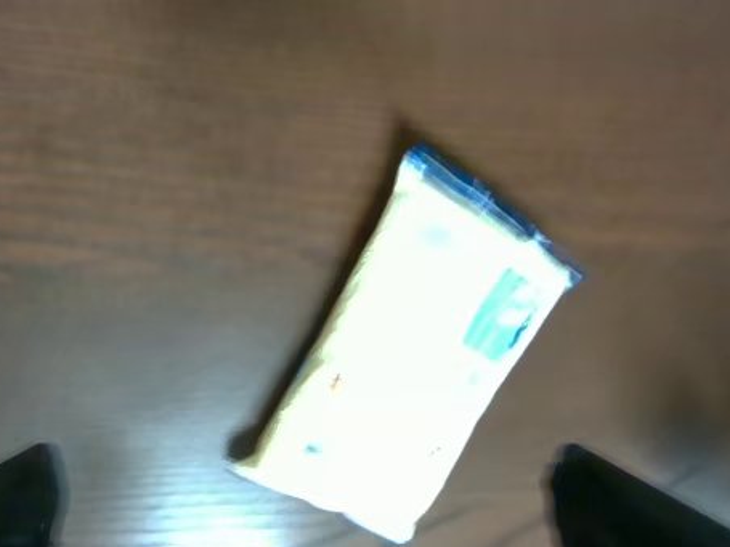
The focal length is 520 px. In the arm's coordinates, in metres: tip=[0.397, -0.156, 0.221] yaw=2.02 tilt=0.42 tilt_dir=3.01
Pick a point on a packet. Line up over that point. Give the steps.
Packet: at (459, 281)
Where the gripper would land: (209, 305)
Offset right in the picture ~ 0.142 m
Offset up in the picture ~ 0.017 m
Picture right, in the arm's axes = (cos(yaw), sin(yaw)) = (cos(2.02), sin(2.02)) = (-0.434, 0.901)
Picture up, in the arm's axes = (-sin(yaw), cos(yaw)) = (-0.901, -0.434)
Move = offset right * picture right + offset up * picture up = 0.142 * (-0.434, 0.901) + 0.017 * (-0.901, -0.434) = (-0.077, 0.121) m
Goal = tip + move = (0.397, -0.156) + (-0.077, 0.121) = (0.320, -0.035) m
Distance to move = sqrt((-0.077)**2 + 0.121**2) = 0.143 m
Lined up before the move (within 0.02 m)? 0.143 >= 0.02, so no
